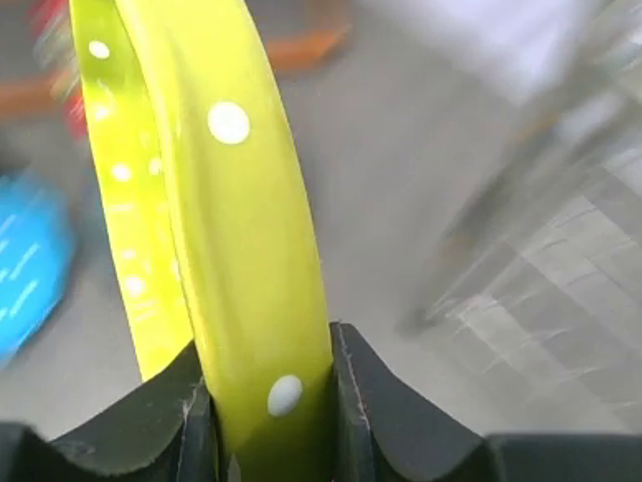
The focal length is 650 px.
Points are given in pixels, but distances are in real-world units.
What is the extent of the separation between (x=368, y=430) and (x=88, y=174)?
62.6cm

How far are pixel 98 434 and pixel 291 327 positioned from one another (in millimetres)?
37

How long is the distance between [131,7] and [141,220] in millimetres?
122

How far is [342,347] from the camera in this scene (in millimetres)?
119

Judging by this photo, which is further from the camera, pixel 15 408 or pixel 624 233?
pixel 624 233

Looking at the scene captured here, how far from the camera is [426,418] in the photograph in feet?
0.283

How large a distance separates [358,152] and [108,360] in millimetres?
317

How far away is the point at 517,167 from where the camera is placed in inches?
15.79

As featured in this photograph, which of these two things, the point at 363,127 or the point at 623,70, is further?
the point at 363,127

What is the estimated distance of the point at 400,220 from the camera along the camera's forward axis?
2.074ft

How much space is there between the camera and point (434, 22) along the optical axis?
2.261ft

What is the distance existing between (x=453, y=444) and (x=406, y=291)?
1.740ft

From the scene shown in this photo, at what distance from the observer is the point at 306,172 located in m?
0.654

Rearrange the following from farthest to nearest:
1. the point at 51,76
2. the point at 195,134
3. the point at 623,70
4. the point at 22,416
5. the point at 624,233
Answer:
the point at 51,76 → the point at 624,233 → the point at 22,416 → the point at 623,70 → the point at 195,134

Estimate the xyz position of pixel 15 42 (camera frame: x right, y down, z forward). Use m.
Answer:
(-0.344, -0.224, 0.715)

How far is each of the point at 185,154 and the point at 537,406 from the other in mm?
529

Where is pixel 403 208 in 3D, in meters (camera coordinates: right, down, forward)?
(0.080, -0.031, 0.637)

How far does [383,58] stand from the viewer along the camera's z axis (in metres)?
0.714

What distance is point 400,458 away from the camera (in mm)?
69

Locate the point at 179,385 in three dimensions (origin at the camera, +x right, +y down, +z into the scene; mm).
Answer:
(-22, 22, 99)

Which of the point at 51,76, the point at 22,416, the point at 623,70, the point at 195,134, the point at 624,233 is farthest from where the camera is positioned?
the point at 51,76

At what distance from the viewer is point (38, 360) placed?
571mm

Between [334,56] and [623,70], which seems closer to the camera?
[623,70]
